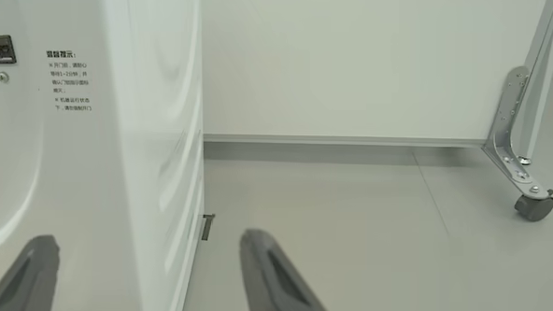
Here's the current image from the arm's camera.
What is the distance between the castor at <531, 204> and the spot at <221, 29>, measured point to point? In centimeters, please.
62.2
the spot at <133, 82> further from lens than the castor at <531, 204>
no
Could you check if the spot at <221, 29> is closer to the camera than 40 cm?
no
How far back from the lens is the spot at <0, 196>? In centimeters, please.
38.2
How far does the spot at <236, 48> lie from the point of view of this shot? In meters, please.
0.889
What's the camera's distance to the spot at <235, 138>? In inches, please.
38.8
